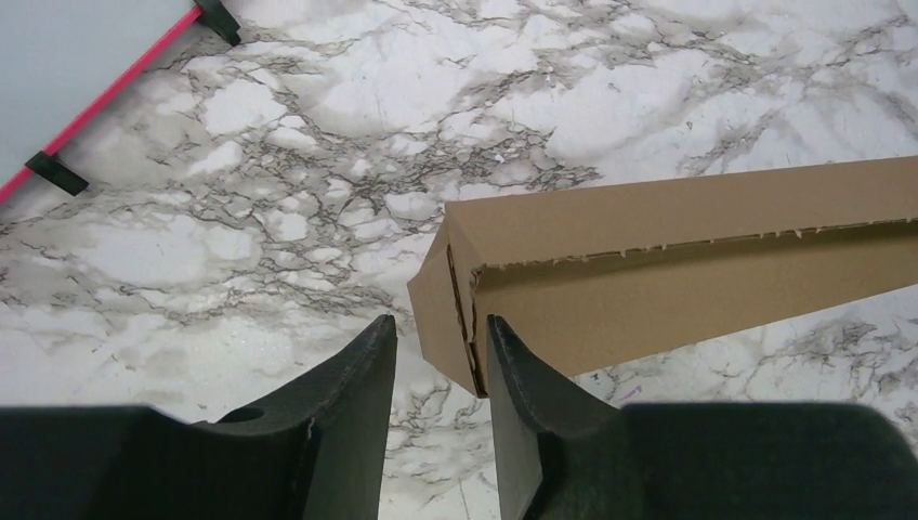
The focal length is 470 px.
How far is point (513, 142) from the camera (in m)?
0.39
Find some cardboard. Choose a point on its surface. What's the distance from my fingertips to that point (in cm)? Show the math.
Where the fingertips would meet: pixel (440, 325), depth ≈ 14.9 cm
Cardboard: pixel (626, 271), depth ≈ 21.2 cm
Forward = object depth - fingertip depth = 21.2 - 14.9 = 6.3 cm
Right of the fingertips ≈ 8.1 cm
Down from the fingertips ≈ -1.6 cm
Distance = sqrt(forward^2 + right^2 + down^2) = sqrt(6.3^2 + 8.1^2 + (-1.6)^2) = 10.4 cm
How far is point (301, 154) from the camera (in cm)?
35.6
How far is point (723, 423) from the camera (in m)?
0.03
